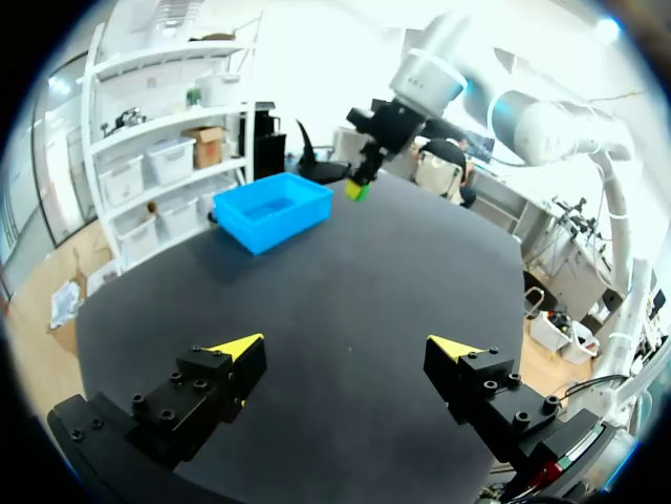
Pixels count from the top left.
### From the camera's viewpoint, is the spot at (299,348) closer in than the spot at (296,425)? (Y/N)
N.

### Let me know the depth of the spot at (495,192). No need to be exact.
224 cm.

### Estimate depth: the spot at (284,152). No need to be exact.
174 cm.

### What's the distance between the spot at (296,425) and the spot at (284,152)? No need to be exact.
195 cm.

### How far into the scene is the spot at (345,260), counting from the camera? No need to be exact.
43 cm.

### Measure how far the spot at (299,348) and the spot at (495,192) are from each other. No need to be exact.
293 cm.

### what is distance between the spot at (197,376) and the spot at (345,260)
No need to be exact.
37 cm.

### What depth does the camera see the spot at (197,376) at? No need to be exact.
6 cm.

